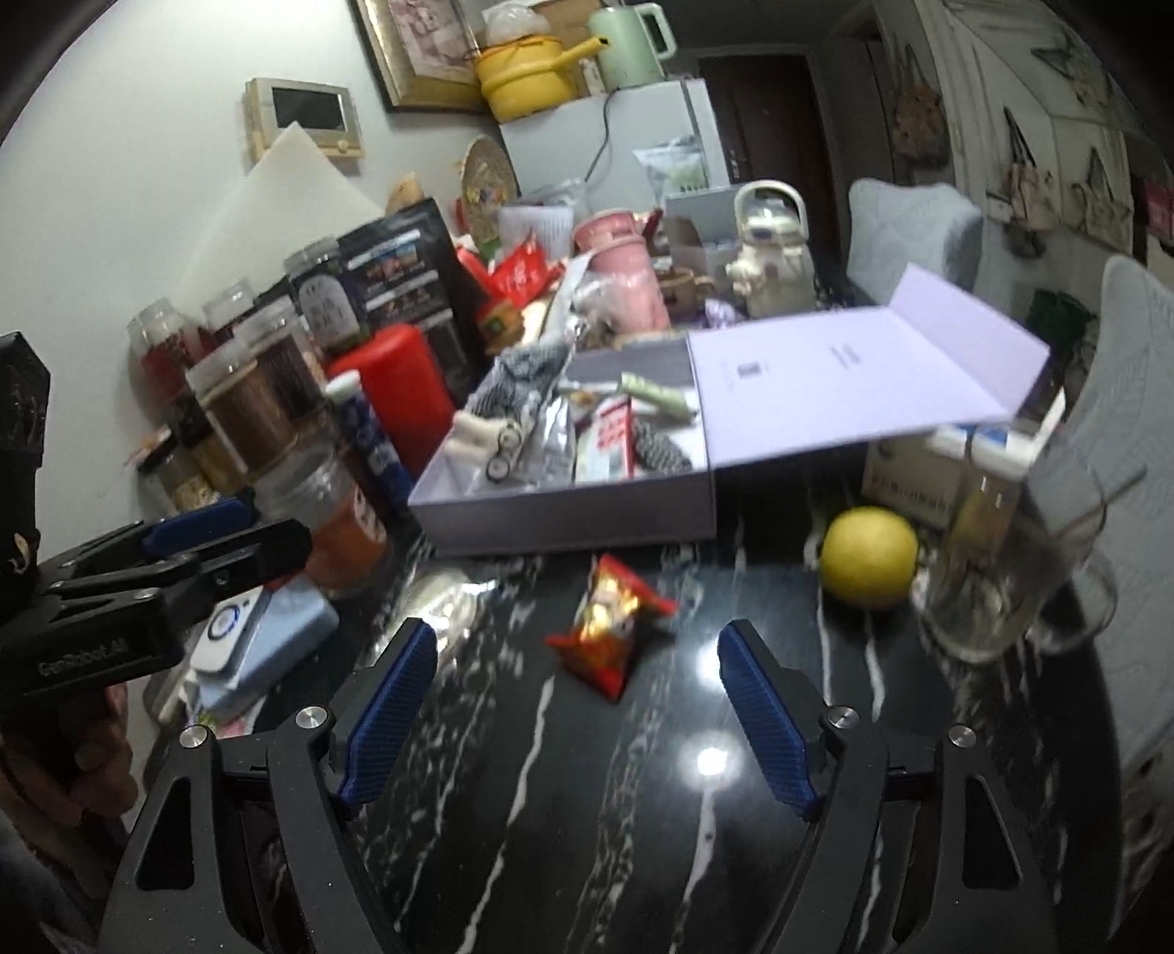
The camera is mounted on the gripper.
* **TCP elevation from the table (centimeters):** 12.1
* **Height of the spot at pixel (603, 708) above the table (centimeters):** 0.0
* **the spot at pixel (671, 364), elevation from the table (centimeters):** 3.3
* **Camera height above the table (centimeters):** 22.9
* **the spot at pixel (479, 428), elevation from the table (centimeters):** 6.6
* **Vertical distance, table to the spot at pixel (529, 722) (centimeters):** 0.0
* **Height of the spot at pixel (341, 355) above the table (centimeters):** 15.8
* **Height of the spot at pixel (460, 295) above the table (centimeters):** 14.9
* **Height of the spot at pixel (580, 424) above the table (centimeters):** 2.8
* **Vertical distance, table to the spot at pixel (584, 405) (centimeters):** 4.2
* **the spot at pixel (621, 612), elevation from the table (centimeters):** 3.3
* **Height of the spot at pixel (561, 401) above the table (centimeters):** 5.4
